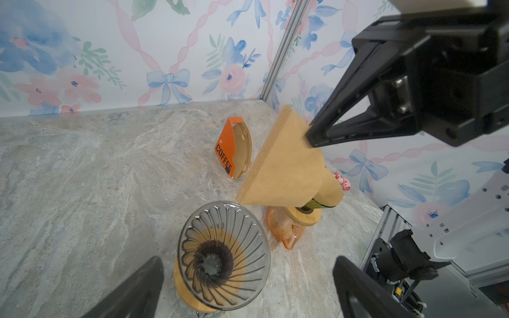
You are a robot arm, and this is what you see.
> With +z pointing forward from the camera, does the coffee filter have the greater z coordinate compared with the dripper?
no
> Sorting by position in the frame with the lowest in the image listed first, which of the dripper or the coffee filter comes first?
the dripper
> Suppose the lens is sharp at the distance of the dripper. Is the coffee filter blurry from being behind the focus or in front of the focus?
in front of the focus
> In OpenGL-style texture coordinates with v = 0 at the bottom of the image, which has the smaller v, the coffee filter or the dripper?
the dripper
